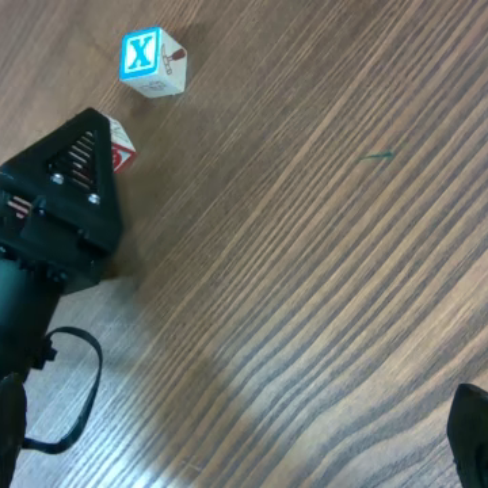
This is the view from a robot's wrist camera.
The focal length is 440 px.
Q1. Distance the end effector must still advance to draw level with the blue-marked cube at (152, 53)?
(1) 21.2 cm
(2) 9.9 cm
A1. 1

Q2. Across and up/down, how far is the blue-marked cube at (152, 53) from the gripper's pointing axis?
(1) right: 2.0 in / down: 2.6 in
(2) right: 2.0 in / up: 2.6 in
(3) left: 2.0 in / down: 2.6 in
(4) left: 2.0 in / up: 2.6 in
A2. 4

